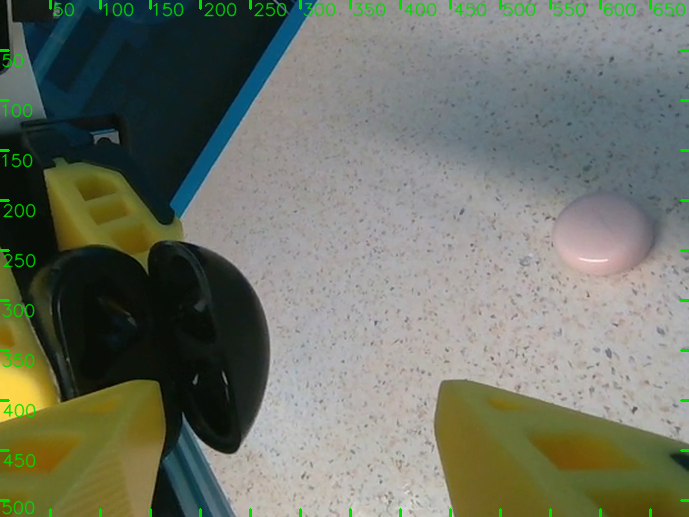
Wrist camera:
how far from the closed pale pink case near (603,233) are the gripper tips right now 246 millimeters
